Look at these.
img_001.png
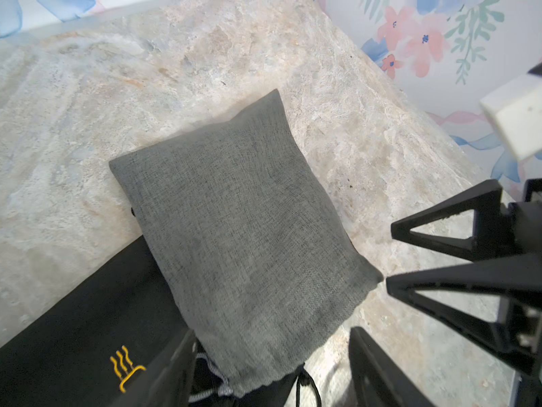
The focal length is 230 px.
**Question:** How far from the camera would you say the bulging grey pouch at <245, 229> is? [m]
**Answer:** around 0.21 m

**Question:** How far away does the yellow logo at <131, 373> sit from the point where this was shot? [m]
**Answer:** around 0.19 m

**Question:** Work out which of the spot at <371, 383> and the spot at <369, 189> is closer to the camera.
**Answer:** the spot at <371, 383>

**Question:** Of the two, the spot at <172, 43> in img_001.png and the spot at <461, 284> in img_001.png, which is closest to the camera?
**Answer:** the spot at <461, 284> in img_001.png

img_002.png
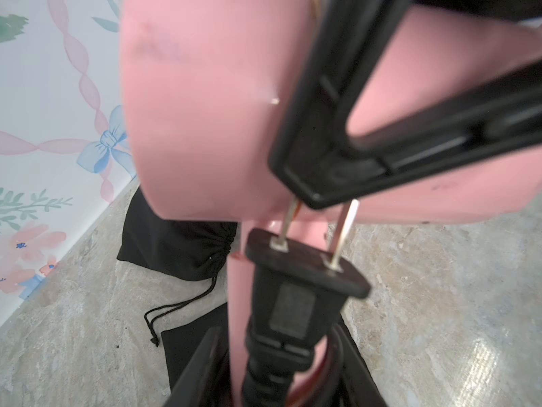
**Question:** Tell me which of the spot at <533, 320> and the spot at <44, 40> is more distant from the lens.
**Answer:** the spot at <44, 40>

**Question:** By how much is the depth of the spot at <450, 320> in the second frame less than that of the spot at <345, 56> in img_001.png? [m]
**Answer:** 0.18 m

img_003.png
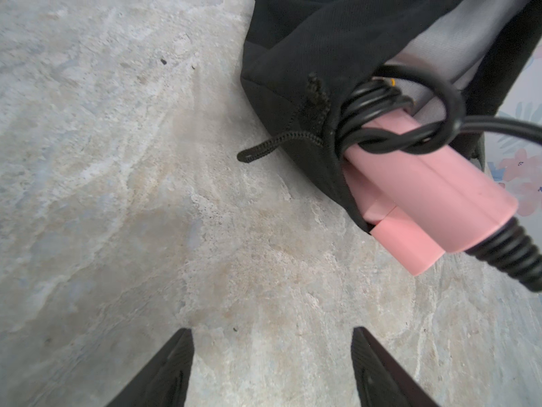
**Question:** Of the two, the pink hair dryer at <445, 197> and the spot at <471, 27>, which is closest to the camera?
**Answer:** the pink hair dryer at <445, 197>

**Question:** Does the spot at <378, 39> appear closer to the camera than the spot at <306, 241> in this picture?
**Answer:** yes

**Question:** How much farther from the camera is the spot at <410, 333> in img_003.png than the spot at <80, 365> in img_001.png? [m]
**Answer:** 0.05 m

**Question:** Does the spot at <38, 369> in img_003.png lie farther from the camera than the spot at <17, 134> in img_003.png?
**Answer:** no

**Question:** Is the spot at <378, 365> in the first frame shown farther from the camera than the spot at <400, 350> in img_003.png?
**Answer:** no

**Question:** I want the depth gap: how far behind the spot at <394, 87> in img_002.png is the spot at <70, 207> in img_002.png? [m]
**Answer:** around 0.41 m

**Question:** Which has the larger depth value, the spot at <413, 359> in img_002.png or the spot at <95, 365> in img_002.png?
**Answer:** the spot at <95, 365> in img_002.png

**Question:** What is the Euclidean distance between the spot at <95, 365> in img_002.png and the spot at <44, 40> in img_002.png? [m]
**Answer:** around 0.47 m

